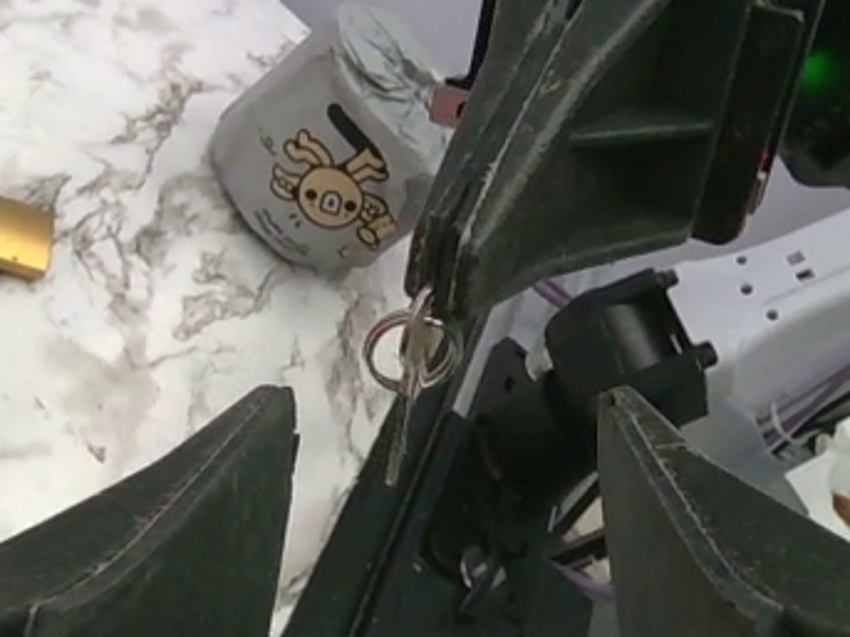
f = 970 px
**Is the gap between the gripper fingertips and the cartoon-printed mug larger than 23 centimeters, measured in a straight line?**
yes

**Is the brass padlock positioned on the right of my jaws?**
no

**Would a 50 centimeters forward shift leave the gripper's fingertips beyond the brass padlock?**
yes

